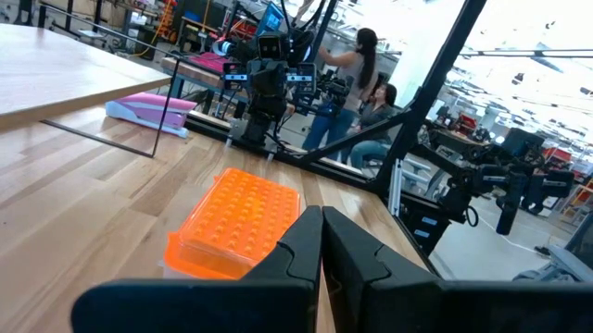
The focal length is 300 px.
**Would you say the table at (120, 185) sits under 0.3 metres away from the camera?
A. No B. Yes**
A

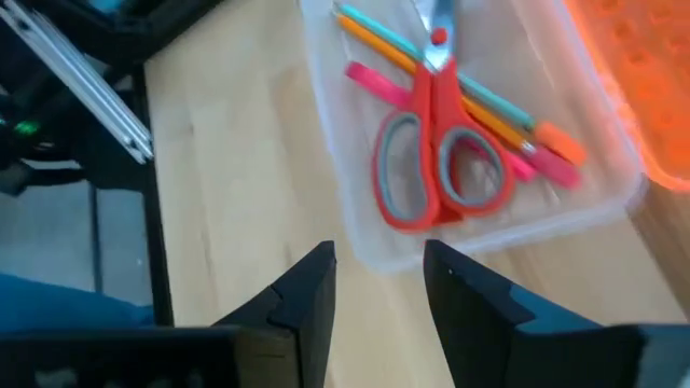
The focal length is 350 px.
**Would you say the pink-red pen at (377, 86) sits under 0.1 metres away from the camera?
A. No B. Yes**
A

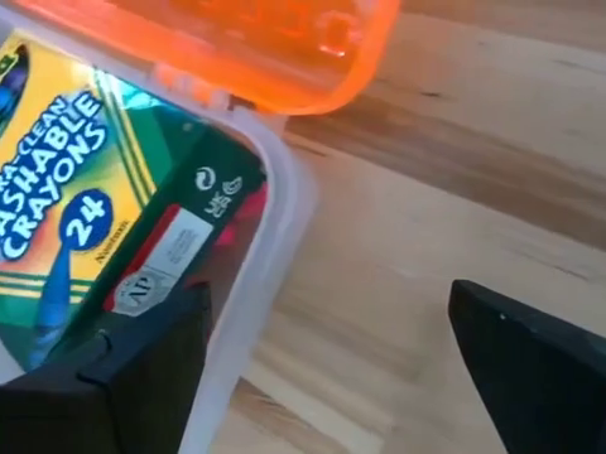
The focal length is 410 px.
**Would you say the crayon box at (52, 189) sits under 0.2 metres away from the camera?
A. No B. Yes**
B

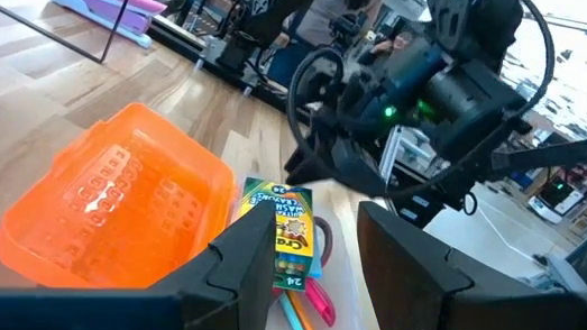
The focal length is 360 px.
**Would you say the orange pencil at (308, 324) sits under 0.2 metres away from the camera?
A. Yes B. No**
B

